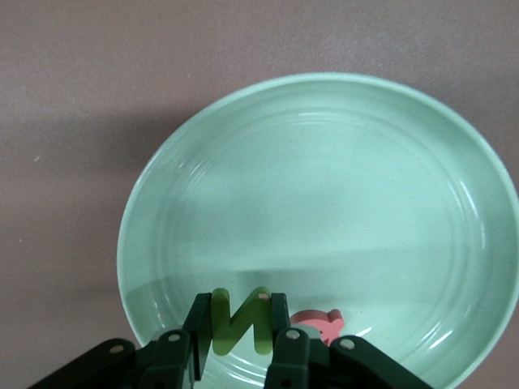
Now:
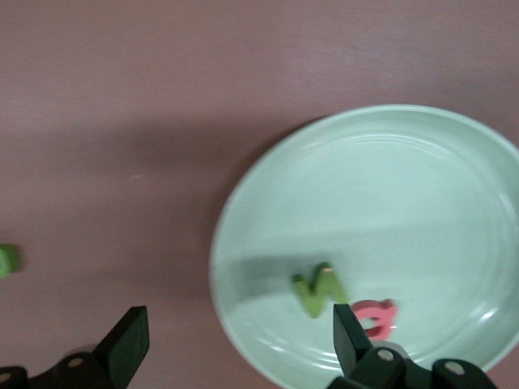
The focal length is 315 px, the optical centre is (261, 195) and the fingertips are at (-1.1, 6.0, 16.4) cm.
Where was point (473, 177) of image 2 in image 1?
[434, 168]
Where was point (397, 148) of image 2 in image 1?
[344, 131]
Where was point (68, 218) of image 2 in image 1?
out of view
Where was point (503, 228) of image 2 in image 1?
[469, 229]
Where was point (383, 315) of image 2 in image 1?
[328, 329]
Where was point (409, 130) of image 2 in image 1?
[355, 108]
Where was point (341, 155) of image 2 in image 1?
[276, 138]
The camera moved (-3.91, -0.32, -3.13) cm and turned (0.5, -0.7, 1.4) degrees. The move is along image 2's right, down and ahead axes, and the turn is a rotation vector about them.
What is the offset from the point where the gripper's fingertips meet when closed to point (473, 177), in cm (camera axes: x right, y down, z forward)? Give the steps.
Same point in image 1: (434, 168)
Lens distortion: small
Without the rotation = (434, 168) rotated by (-0.5, 0.7, -1.4) degrees = (438, 166)
Disparity in x = 438 − 473 = -35 px
Pixels from centre = 438 − 261 = 177 px
Depth = (focal length × move right − pixels from centre × move ahead) / disparity = (315 × (-3.91) − 177 × (-3.13)) / (-35) = (-1231.65 − (-554.01)) / (-35) = -677.64 / (-35) = 19.4 cm
Right of the camera ≈ 13.3 cm
Down from the camera ≈ -1.1 cm
Offset = (right, down, depth) − fingertips = (13.3, -1.1, 19.4) − (-1.1, 6.0, 16.4) = (14.4, -7.1, 3.0) cm
Between the fingers? no
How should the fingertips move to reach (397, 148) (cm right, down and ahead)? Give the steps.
Same point in image 1: (344, 131)
Lens distortion: small
Without the rotation = (344, 131) rotated by (-0.5, 0.7, -1.4) degrees = (346, 132)
Disparity in x = 346 − 397 = -51 px
Pixels from centre = 346 − 261 = 85 px
Depth = (focal length × move right − pixels from centre × move ahead) / disparity = (315 × (-3.91) − 85 × (-3.13)) / (-51) = (-1231.65 − (-266.05)) / (-51) = -965.6 / (-51) = 18.9 cm
Right of the camera = (x − centre x) × depth / focal length = (397 − 261) × 18.9 / 315 = 8.2 cm
Down from the camera = (y − centre y) × depth / focal length = (148 − 195) × 18.9 / 315 = -2.8 cm
Offset = (right, down, depth) − fingertips = (8.2, -2.8, 18.9) − (-1.1, 6.0, 16.4) = (9.3, -8.8, 2.5) cm
Between the fingers? no
